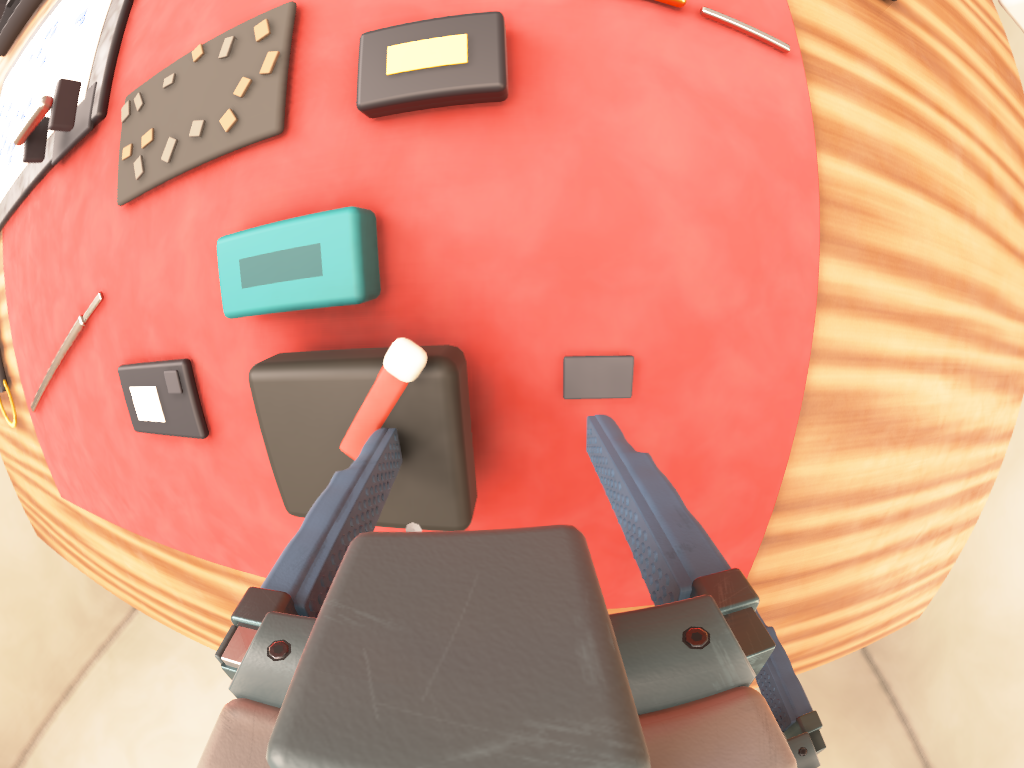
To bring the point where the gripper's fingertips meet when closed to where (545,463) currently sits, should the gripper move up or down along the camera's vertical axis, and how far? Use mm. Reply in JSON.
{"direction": "down", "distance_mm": 22}

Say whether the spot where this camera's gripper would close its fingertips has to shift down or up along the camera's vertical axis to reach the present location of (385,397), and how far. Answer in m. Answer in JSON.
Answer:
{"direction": "up", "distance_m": 0.018}

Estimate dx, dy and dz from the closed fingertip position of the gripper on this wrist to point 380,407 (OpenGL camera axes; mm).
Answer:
(-47, 14, 7)

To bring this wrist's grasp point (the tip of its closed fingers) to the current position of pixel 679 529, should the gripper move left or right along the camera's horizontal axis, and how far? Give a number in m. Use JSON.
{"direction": "right", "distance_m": 0.050}

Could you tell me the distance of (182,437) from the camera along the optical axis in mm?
240

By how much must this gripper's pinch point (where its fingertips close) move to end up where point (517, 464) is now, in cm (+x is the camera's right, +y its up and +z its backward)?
(1.2, -2.3, -5.9)

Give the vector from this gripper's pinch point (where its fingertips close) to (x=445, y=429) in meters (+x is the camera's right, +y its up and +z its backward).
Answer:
(-0.020, 0.005, 0.004)

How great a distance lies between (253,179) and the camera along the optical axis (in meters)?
0.178

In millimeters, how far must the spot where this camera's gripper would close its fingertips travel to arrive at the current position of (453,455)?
18

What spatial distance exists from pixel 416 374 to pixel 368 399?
2.6cm

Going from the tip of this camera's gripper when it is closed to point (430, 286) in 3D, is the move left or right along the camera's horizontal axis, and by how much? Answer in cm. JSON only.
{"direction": "left", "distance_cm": 3.4}

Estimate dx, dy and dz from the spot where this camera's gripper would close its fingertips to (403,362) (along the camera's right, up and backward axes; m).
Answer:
(-0.034, 0.032, 0.018)

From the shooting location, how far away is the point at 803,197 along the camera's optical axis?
0.165 meters

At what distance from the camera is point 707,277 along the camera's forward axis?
186 millimetres

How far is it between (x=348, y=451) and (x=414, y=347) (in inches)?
2.41

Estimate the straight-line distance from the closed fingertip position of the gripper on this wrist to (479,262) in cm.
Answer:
8.9

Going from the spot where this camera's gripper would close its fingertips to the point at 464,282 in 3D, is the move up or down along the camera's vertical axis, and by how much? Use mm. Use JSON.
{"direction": "up", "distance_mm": 75}

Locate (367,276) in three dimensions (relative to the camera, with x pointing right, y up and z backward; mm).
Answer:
(-69, 52, -176)

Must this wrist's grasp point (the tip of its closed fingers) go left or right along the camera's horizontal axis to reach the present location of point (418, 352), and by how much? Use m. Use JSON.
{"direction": "left", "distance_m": 0.028}
